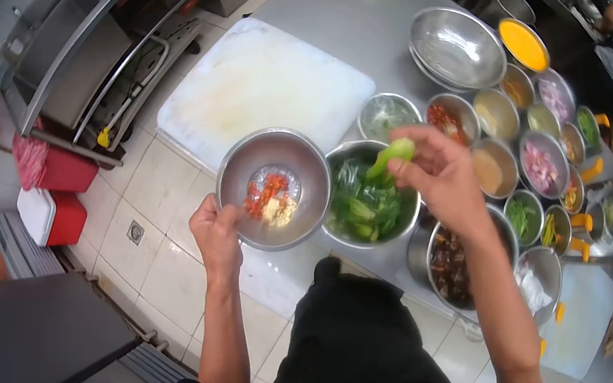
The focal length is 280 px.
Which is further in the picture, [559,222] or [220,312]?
[559,222]

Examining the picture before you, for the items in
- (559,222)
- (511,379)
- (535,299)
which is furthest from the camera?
(559,222)

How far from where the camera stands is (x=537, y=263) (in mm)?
479

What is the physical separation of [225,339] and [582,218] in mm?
767

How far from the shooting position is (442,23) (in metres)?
0.520

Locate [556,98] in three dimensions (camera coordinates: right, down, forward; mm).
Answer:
(673, -277, 513)

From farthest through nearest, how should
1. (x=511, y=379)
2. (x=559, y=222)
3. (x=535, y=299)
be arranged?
1. (x=559, y=222)
2. (x=535, y=299)
3. (x=511, y=379)

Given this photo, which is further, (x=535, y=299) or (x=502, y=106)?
(x=502, y=106)

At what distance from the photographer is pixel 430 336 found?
120.8cm

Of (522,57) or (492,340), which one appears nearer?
(492,340)

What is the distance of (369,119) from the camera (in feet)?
1.568

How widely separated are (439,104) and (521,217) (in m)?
0.316

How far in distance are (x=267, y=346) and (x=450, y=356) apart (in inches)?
41.88

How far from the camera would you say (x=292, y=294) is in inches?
53.18

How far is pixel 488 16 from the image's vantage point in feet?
3.315

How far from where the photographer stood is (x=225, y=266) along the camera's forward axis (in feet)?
1.077

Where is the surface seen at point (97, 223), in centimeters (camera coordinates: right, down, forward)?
(-125.2, 16.3, 131.5)

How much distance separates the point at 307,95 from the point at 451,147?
0.367 metres

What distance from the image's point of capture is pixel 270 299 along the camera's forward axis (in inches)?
52.79

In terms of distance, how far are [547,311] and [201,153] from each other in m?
0.820

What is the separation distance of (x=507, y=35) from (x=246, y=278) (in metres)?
1.407

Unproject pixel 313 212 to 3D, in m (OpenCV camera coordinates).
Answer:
(0.010, 0.030, 0.395)

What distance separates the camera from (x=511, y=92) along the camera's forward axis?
54.1 cm
